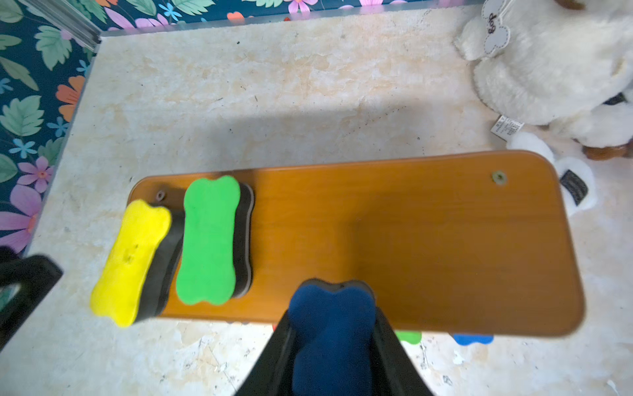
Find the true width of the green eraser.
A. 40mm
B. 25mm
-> A
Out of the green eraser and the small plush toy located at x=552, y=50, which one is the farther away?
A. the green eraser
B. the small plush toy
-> B
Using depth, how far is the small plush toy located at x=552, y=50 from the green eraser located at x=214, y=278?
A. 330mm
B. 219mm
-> A
